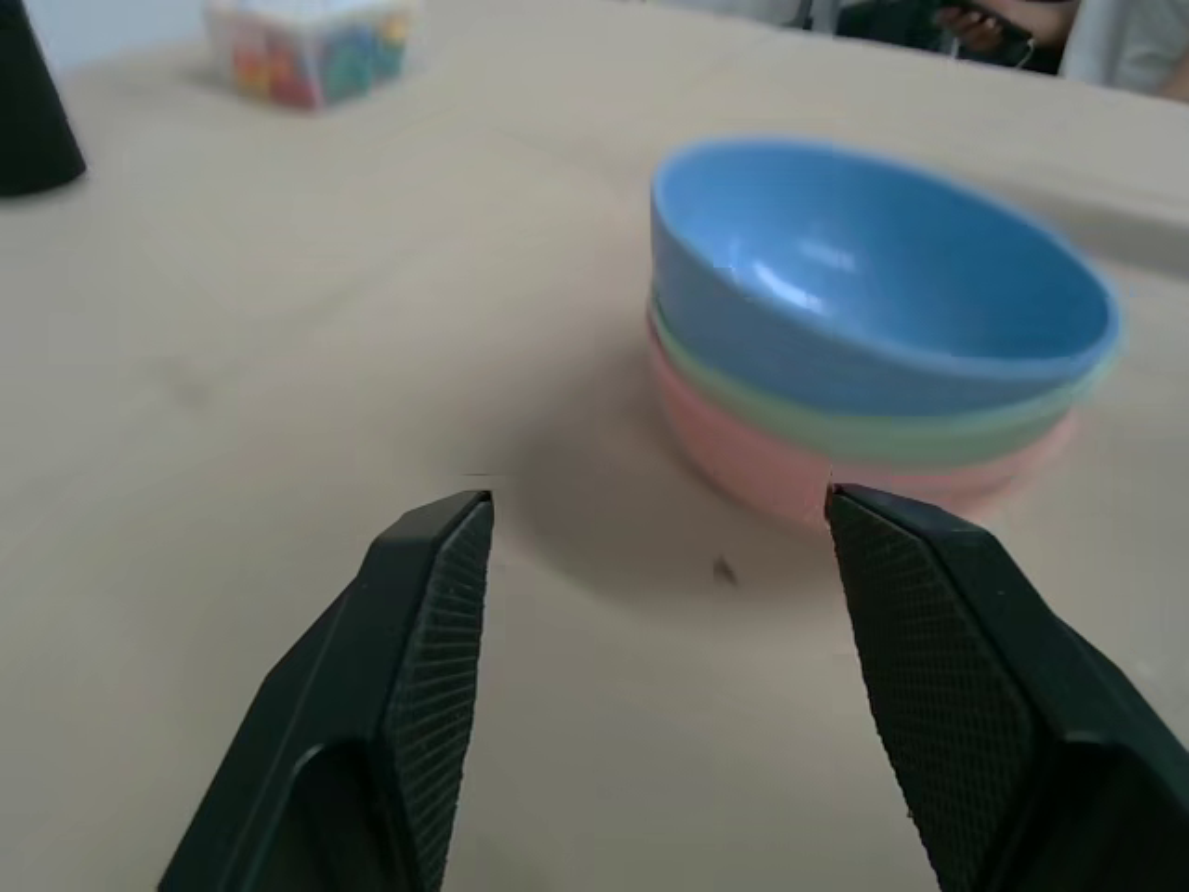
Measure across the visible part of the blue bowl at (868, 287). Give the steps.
Physical size ≈ 12.2 cm
Endpoints: (652, 231), (1110, 351)
Size in the image = √((1110 − 652)² + (351 − 231)²) = 473 px
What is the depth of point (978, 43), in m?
0.94
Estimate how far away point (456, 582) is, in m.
0.08
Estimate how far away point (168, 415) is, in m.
0.28
